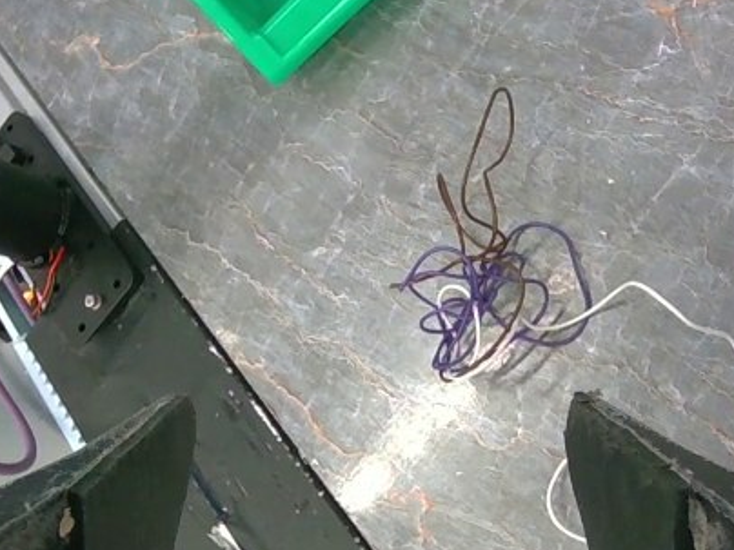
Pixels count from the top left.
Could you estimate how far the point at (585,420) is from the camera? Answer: 13.5 centimetres
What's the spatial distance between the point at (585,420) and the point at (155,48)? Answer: 46.2 centimetres
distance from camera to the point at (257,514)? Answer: 39.7 centimetres
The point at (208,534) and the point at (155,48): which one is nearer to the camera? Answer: the point at (208,534)
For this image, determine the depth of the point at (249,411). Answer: 41.5 centimetres
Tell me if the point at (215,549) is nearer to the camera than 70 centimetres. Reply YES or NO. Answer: YES
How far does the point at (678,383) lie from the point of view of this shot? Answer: 31.3 centimetres
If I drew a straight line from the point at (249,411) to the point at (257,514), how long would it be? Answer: 5.9 centimetres
